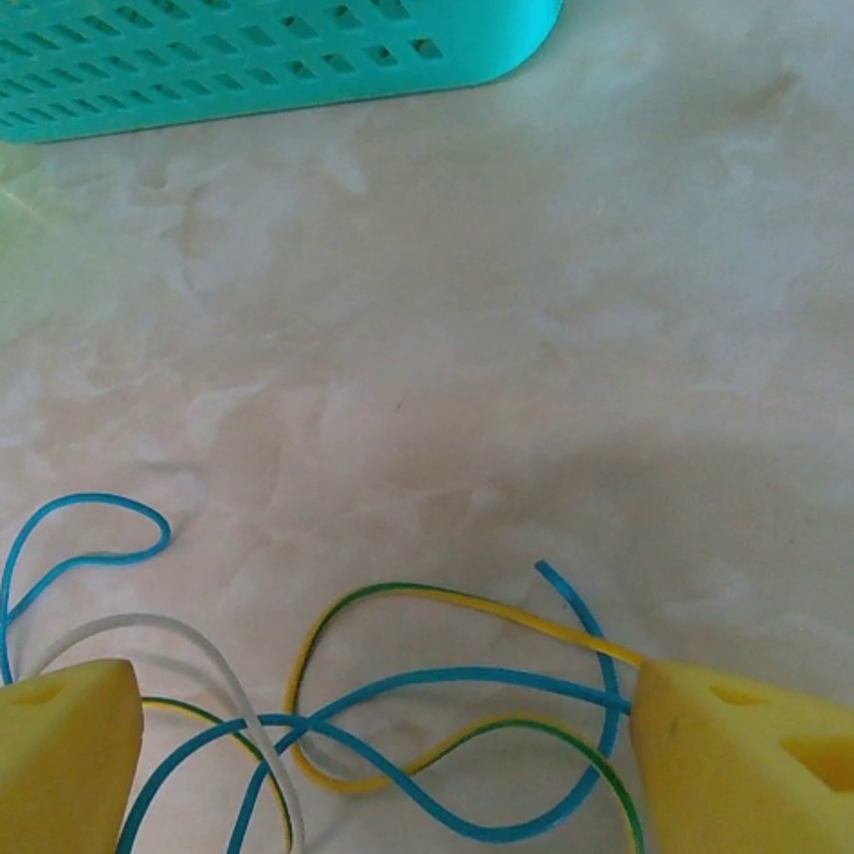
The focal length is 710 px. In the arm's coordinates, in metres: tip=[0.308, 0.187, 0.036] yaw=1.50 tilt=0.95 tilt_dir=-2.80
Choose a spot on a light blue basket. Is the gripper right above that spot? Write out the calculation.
Light blue basket: pixel (29, 65)
Where the gripper would land: (465, 701)
Gap right in the image ≈ -0.087 m
Gap up in the image ≈ 0.145 m
Image right, in the arm's axes = (cos(yaw), sin(yaw)) = (cos(1.50), sin(1.50)) = (0.071, 0.997)
Image up, in the arm's axes = (-sin(yaw), cos(yaw)) = (-0.997, 0.071)
Move = gap right · image right + gap up · image up = -0.087 · (0.071, 0.997) + 0.145 · (-0.997, 0.071) = (-0.151, -0.076) m
New position = tip + move = (0.308, 0.187) + (-0.151, -0.076) = (0.157, 0.111) m
Distance to move = √((-0.151)² + (-0.076)²) = 0.169 m
Lined up (within 0.02 m)? 0.169 ≥ 0.02, so no
